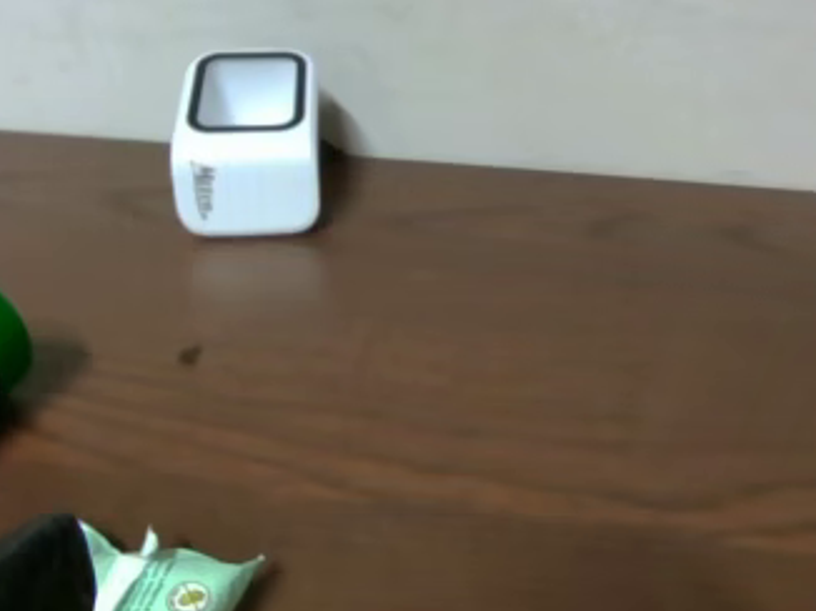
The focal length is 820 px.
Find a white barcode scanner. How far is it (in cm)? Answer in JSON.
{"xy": [246, 141], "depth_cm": 48.8}
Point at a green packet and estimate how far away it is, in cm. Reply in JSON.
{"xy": [168, 592], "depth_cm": 25.5}
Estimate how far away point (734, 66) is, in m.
0.564
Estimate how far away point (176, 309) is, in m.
0.443
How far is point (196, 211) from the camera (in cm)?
49.7
